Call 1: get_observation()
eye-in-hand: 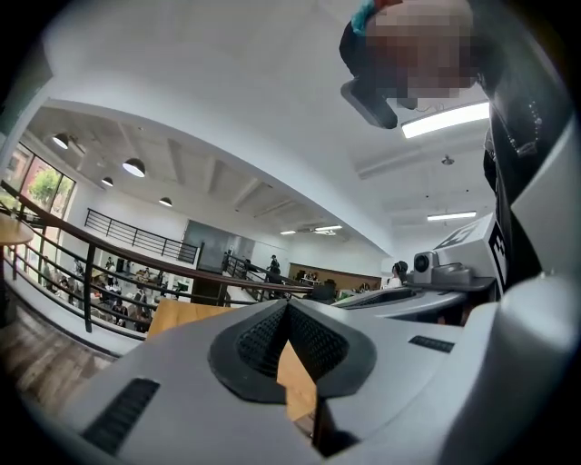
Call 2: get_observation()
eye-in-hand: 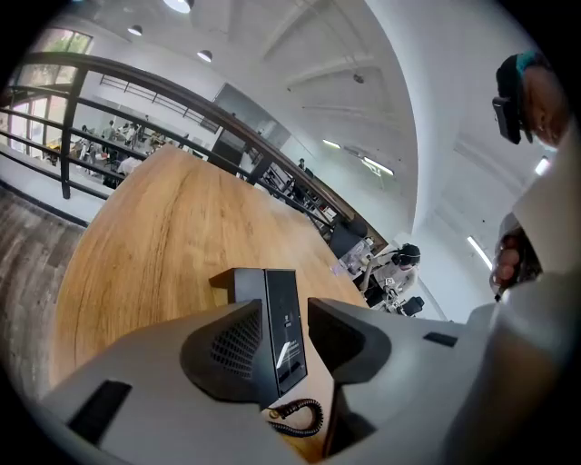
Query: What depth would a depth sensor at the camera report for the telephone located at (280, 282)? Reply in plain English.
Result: The telephone located at (280, 282) has a depth from the camera of 0.19m.
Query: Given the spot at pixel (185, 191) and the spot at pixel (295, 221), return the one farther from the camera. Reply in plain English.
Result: Comparing the spot at pixel (295, 221) and the spot at pixel (185, 191), the more distant object is the spot at pixel (295, 221).
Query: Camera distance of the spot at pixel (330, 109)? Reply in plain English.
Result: Measured from the camera, the spot at pixel (330, 109) is 3.48m away.
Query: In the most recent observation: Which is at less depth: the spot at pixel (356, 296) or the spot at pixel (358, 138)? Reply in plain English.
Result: When the spot at pixel (356, 296) and the spot at pixel (358, 138) are compared by distance to the camera, the closer is the spot at pixel (356, 296).
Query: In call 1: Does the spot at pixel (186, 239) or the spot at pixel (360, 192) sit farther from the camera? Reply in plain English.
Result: In terms of distance to the camera, between the spot at pixel (186, 239) and the spot at pixel (360, 192) the larger belongs to the spot at pixel (186, 239).
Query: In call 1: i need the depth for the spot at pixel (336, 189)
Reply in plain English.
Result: The estimated depth of the spot at pixel (336, 189) from the camera is 2.16m.
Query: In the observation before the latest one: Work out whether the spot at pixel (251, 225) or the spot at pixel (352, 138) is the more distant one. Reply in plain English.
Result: Ranking the spot at pixel (251, 225) and the spot at pixel (352, 138) by depth, the farther comes out as the spot at pixel (251, 225).
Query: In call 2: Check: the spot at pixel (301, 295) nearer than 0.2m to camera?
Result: no
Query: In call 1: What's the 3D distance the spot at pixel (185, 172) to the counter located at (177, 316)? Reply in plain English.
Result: The real-world distance between the spot at pixel (185, 172) and the counter located at (177, 316) is approximately 5.54m.
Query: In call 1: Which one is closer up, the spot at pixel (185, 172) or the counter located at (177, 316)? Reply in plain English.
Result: Comparing the spot at pixel (185, 172) with the counter located at (177, 316), the nearer to the camera is the counter located at (177, 316).
